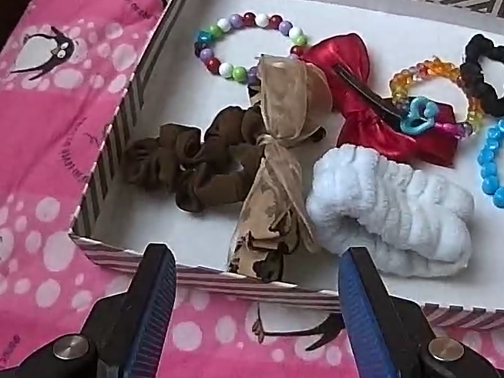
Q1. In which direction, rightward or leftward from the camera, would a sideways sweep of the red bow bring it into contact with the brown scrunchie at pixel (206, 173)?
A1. Leftward.

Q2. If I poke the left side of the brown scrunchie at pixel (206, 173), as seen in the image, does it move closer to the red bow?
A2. Yes.

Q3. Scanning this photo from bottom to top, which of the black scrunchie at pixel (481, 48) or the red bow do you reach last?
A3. The black scrunchie.

